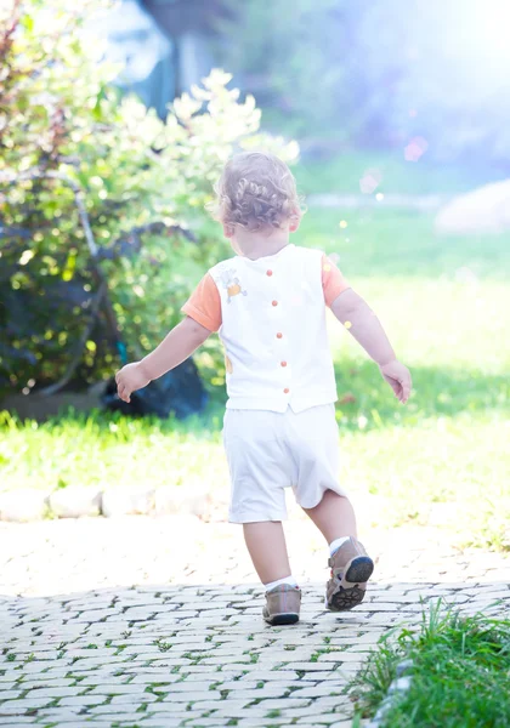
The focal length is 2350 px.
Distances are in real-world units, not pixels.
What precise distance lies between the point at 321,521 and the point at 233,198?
1.01 meters

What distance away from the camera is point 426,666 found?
523cm

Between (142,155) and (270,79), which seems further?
(270,79)

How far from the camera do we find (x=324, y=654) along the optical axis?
6.14m

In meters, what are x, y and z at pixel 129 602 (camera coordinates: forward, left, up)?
(7.59, 0.41, -0.77)

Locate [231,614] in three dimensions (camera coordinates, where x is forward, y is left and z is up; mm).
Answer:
(7195, 72, -768)

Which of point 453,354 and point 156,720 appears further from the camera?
point 453,354

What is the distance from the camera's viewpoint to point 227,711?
209 inches

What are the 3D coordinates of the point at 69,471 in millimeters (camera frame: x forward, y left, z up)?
(10898, 859, -498)

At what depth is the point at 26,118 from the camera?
13.9 meters

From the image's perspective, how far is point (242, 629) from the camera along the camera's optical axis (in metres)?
6.84

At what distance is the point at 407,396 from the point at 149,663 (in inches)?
50.1

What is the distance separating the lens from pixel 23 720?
5332mm

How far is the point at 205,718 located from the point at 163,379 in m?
8.64

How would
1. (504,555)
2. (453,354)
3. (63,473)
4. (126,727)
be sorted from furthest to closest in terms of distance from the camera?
(453,354) → (63,473) → (504,555) → (126,727)

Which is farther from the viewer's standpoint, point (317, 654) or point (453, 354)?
point (453, 354)

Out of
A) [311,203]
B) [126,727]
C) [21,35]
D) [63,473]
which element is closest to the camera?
[126,727]

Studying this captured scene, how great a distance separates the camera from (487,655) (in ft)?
18.1

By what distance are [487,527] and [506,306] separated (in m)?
13.1

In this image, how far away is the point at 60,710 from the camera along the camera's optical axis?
545cm

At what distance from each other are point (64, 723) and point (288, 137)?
3374cm

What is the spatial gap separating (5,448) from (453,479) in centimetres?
287

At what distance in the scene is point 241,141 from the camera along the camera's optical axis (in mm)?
14812
